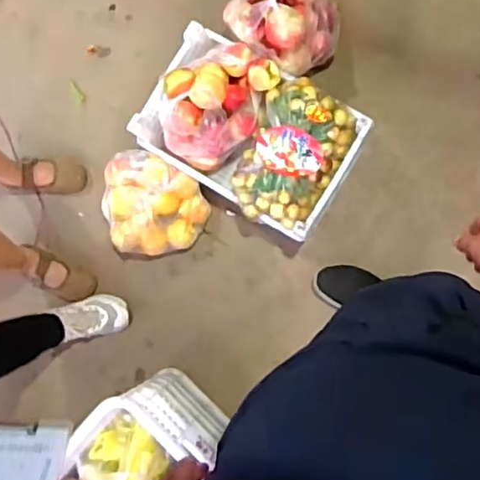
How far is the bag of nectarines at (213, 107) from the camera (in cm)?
138.7
